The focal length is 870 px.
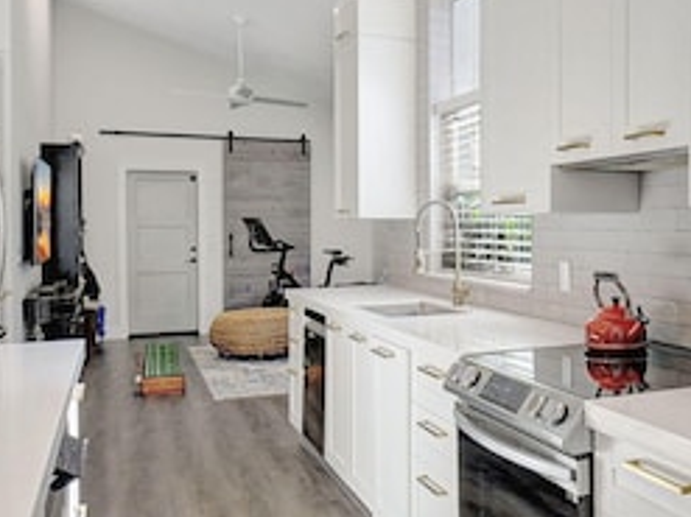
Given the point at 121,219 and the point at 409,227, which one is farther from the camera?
the point at 121,219

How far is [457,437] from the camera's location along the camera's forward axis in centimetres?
247

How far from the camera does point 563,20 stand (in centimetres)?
243

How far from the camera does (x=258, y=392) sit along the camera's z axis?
6.94m

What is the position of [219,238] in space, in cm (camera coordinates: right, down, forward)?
(-133, -21, 1067)

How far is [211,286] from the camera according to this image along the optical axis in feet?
35.1

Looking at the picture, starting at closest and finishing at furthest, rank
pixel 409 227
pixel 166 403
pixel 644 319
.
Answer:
pixel 644 319
pixel 409 227
pixel 166 403

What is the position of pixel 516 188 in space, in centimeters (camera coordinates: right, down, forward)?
(54, -22, 272)

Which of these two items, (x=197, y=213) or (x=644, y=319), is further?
(x=197, y=213)

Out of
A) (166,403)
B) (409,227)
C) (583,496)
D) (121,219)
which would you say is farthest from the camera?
(121,219)

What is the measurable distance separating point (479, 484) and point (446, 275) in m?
2.62

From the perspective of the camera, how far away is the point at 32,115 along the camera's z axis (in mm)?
7548

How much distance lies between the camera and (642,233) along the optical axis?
2.68 m

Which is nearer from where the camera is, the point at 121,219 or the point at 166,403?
the point at 166,403

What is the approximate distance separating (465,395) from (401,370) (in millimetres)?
837

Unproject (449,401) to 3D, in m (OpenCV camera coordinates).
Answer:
(0.32, 0.43, 2.64)

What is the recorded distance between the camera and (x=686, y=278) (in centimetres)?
242

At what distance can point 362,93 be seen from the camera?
4859 millimetres

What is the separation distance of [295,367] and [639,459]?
390cm

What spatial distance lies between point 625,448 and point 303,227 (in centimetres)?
928

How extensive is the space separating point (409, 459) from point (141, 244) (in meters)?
8.01

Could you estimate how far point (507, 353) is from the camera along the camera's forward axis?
248cm

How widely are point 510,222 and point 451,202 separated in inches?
15.1
